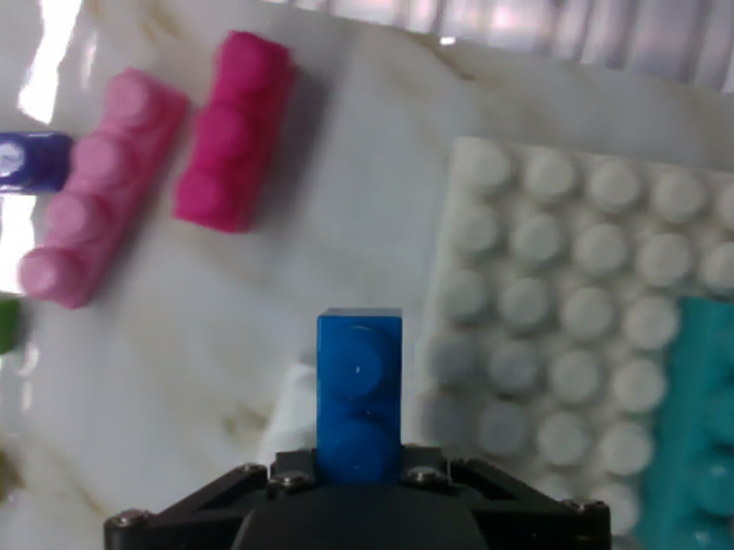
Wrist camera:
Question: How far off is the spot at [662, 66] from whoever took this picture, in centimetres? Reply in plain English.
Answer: The spot at [662, 66] is at a depth of 37.3 centimetres.

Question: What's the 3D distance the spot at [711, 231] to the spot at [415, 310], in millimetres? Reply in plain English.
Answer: As the crow flies, the spot at [711, 231] to the spot at [415, 310] is 155 millimetres.

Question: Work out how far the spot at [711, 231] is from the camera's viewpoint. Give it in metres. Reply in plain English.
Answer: The depth of the spot at [711, 231] is 0.345 metres.

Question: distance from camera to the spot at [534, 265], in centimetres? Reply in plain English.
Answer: The spot at [534, 265] sits 34.3 centimetres from the camera.

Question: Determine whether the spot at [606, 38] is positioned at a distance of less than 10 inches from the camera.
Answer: no

